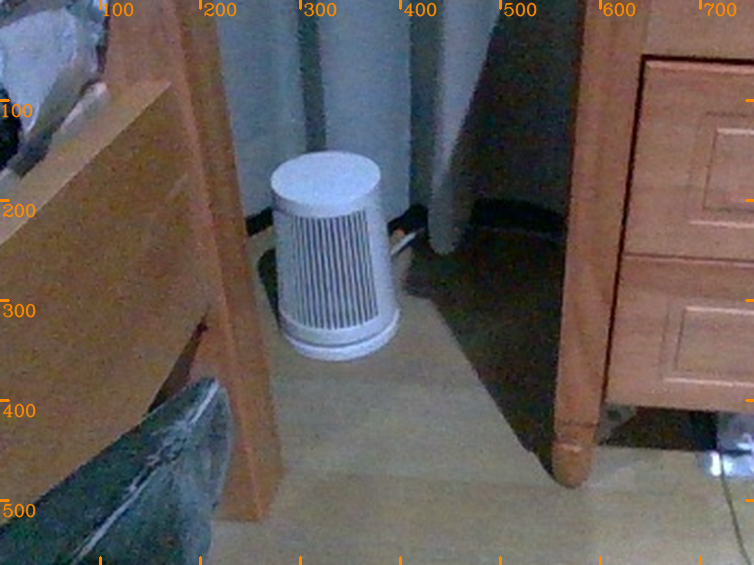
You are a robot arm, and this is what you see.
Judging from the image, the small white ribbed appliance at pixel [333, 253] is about 22.0 cm long.
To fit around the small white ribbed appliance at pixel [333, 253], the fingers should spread 11.6 cm.
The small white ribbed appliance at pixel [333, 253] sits 86.7 cm from the camera.
